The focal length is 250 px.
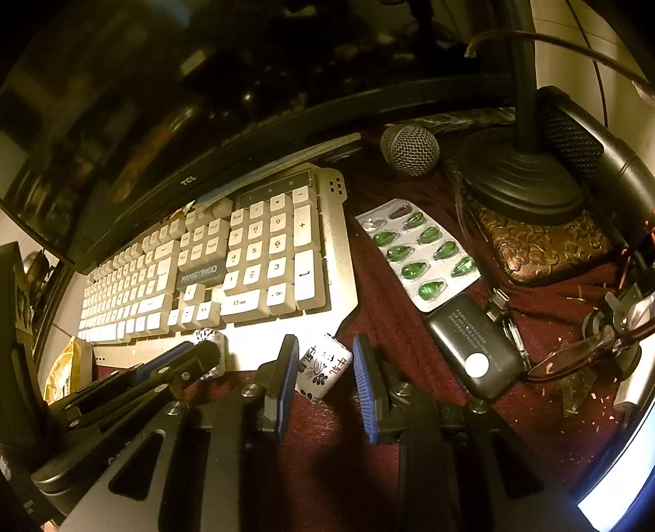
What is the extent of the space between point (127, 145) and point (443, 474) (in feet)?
1.024

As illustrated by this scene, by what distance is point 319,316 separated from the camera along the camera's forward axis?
154 mm

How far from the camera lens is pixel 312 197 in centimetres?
18.0

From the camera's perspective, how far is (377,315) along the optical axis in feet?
0.460

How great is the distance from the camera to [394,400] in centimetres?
7.5

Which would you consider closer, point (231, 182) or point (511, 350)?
point (511, 350)

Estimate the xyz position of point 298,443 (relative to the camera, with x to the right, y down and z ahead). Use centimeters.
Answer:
(-1.5, 9.5, 11.8)

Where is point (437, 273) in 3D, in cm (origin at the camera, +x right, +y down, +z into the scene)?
(6.9, -0.1, 14.6)

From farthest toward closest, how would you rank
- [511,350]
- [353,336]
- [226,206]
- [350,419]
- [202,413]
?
[226,206] > [353,336] > [350,419] > [511,350] > [202,413]

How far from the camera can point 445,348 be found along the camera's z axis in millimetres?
111

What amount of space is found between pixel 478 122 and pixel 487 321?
20.2 centimetres

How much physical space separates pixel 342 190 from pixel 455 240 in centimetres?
9.6

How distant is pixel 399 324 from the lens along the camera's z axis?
0.428 feet

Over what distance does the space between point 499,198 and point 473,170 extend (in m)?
0.034

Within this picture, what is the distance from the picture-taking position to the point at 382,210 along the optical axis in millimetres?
193

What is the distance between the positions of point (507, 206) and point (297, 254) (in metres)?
0.142

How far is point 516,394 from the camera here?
89mm

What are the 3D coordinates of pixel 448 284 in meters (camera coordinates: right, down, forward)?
(0.074, 0.006, 0.139)

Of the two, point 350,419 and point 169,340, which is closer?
point 350,419

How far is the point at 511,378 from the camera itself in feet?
0.292

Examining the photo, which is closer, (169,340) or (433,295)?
(433,295)

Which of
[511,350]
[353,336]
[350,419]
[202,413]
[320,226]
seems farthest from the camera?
[320,226]

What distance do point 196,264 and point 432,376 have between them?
0.196 metres
